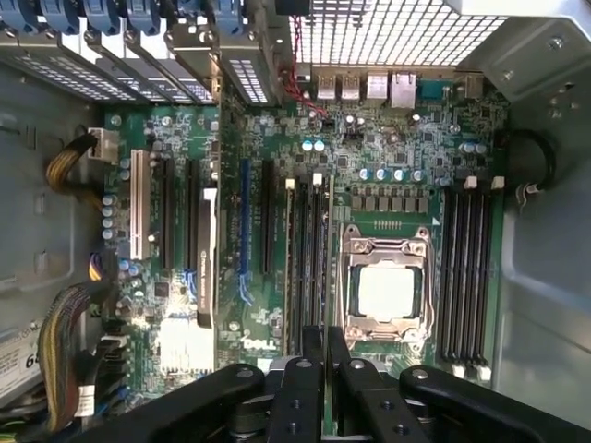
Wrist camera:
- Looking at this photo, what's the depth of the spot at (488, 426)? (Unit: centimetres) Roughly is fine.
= 8
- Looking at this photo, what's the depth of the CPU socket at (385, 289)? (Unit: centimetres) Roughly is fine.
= 29
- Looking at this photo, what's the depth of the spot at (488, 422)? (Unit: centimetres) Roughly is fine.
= 8
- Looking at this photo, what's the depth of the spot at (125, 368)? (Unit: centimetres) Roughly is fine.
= 30
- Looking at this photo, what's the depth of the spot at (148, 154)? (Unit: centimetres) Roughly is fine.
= 28
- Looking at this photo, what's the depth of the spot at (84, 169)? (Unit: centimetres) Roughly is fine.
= 28
